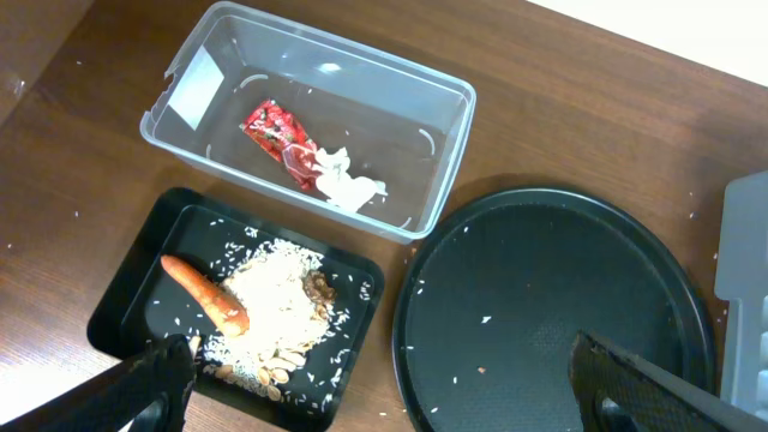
- Please find the distance between the shallow black tray at (133,282) and the gripper's fingertips. Roughly is fine. Tell me briefly.
- Approximately 0.44 m.
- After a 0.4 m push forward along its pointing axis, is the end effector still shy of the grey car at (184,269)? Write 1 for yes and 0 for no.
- I can't find the grey car in this picture.
- Point to a carrot, then give the depth in meters.
- (205,292), 0.42 m
- Is a red wrapper visible? Write 1 for yes and 0 for no.
- 1
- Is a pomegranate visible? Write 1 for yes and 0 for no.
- 0
